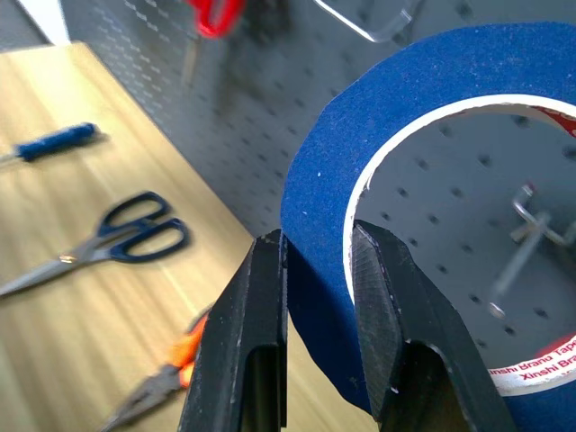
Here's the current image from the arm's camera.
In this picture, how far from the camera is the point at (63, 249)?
34.1 cm, roughly.
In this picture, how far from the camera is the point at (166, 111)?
45.7 cm, roughly.
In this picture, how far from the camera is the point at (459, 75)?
9.5 cm, roughly.
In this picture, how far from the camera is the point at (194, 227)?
38.7 cm, roughly.
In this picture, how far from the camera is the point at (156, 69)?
43.7 cm, roughly.
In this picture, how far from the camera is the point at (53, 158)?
41.1 cm, roughly.
